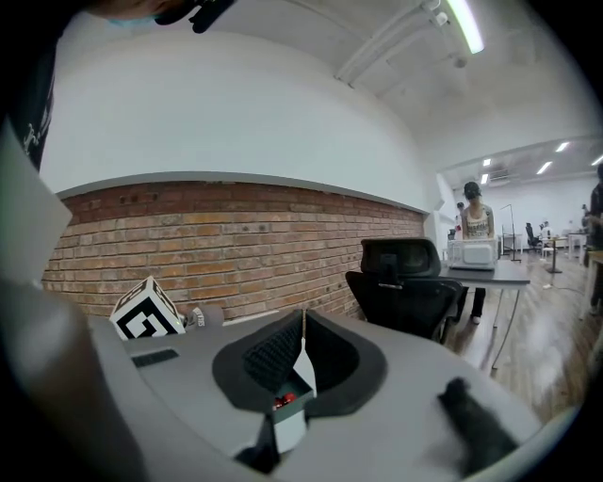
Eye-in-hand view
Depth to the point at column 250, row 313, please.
approx. 676 millimetres
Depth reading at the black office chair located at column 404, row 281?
approx. 455 millimetres
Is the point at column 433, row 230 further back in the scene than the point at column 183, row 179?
yes
